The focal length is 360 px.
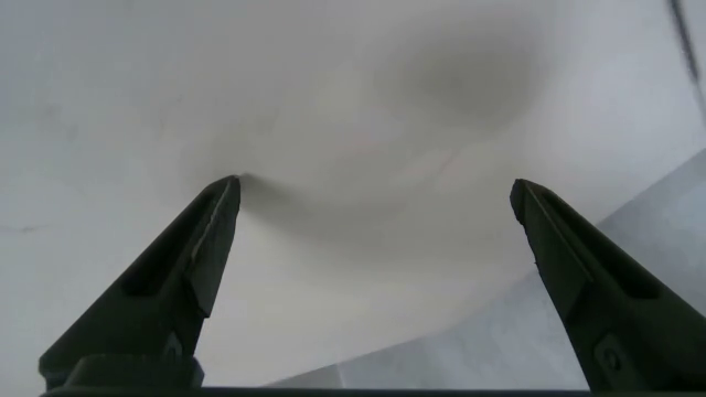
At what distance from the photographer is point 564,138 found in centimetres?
19.6
